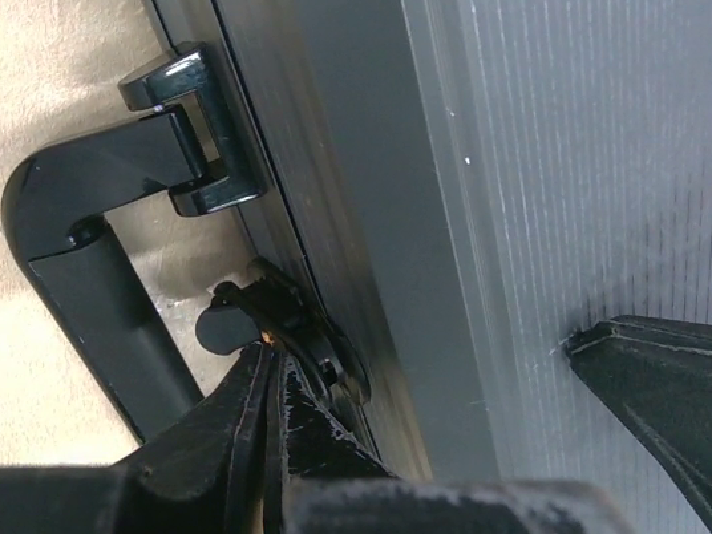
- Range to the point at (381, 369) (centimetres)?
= 12.7
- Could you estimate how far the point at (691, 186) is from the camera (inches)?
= 5.3
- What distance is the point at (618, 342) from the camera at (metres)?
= 0.121
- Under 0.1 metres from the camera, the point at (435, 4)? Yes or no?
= Yes
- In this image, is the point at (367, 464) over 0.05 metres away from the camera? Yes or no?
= Yes
